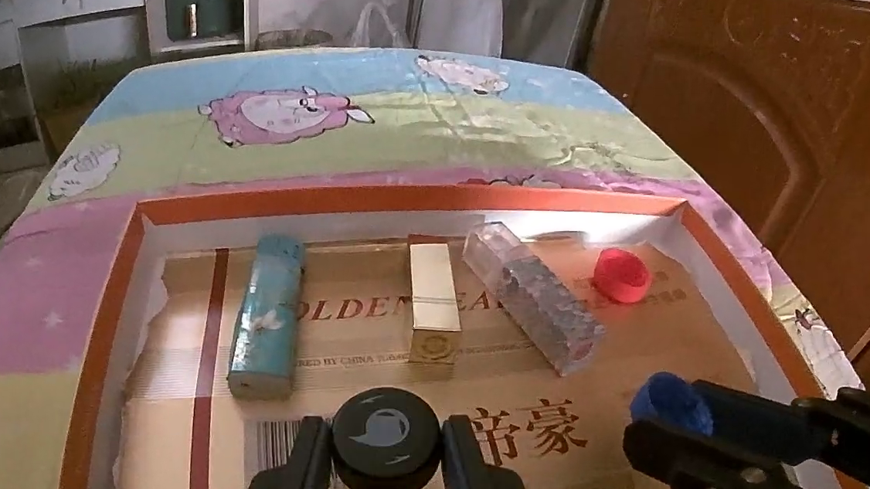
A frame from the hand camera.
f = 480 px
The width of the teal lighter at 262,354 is 22 mm.
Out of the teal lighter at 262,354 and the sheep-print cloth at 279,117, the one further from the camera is the sheep-print cloth.
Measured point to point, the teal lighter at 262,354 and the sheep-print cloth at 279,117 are 233 mm apart.
